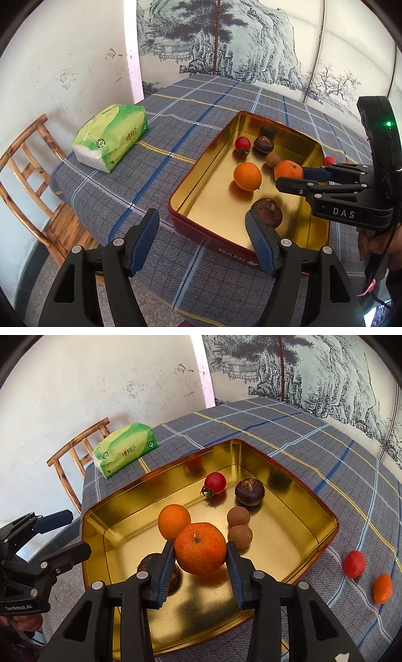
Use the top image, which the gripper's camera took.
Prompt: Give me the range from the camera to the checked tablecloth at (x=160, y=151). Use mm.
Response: approx. 259 millimeters

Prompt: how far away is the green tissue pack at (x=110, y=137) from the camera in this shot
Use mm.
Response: approx. 209 millimeters

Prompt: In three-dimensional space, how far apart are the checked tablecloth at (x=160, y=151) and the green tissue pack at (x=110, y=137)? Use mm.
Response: approx. 90 millimeters

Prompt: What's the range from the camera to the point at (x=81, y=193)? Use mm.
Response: approx. 187 millimeters

